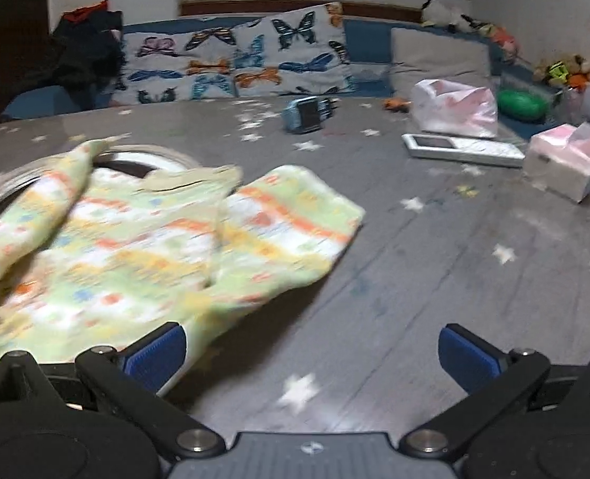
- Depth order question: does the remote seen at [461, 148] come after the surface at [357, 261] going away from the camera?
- yes
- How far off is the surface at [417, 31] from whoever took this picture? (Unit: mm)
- approximately 1855 millimetres
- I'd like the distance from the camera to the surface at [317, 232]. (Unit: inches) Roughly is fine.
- approximately 12 inches
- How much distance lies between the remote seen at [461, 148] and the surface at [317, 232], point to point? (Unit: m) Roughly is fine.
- approximately 0.26 metres
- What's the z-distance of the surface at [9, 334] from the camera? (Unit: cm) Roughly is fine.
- approximately 18 centimetres
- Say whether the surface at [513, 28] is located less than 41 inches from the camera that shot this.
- no
